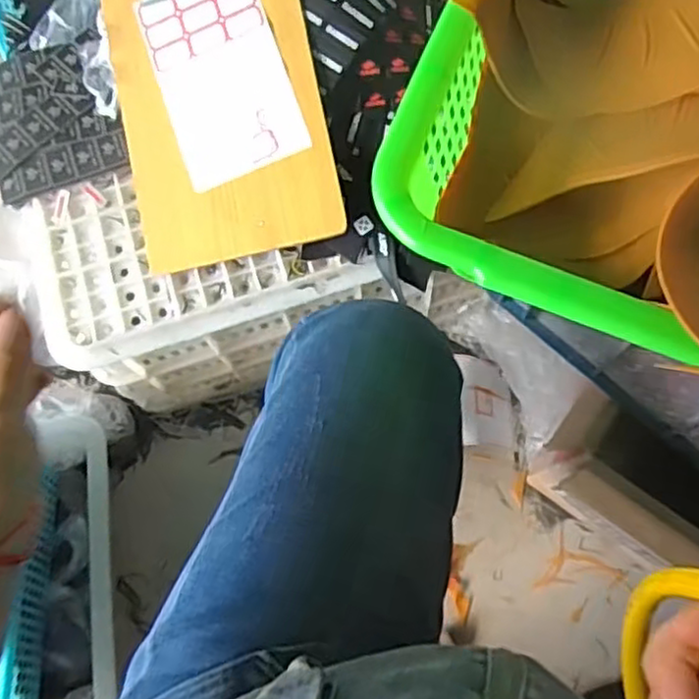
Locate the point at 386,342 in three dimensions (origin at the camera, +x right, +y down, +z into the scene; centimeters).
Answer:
(2.4, -0.6, 46.0)

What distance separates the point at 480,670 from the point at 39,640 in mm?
561

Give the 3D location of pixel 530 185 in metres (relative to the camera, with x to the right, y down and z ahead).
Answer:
(0.098, -0.089, 0.375)

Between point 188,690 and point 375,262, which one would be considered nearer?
point 188,690

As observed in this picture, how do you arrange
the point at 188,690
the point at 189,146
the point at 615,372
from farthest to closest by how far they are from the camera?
the point at 189,146, the point at 615,372, the point at 188,690

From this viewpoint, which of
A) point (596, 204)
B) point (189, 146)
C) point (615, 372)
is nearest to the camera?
point (596, 204)

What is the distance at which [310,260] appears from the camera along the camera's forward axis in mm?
688

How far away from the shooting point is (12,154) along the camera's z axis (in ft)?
2.334

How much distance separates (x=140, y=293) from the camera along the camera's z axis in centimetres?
69.4

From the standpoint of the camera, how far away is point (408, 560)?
1.455ft

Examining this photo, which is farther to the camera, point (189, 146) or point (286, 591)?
point (189, 146)

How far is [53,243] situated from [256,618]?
454 millimetres

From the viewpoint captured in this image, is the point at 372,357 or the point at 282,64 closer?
the point at 372,357

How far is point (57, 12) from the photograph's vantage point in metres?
0.826

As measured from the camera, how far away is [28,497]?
13.30 inches

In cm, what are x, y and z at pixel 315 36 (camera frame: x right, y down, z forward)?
(-3.1, -29.4, 65.2)

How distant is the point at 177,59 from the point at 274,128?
0.121 meters

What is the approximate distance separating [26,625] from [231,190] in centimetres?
49.5

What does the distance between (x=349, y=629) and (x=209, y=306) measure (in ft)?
1.167

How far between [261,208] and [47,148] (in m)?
0.237

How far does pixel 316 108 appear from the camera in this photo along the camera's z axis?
65.0 cm

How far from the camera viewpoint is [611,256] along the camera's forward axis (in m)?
0.373

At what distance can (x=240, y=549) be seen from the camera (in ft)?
1.424
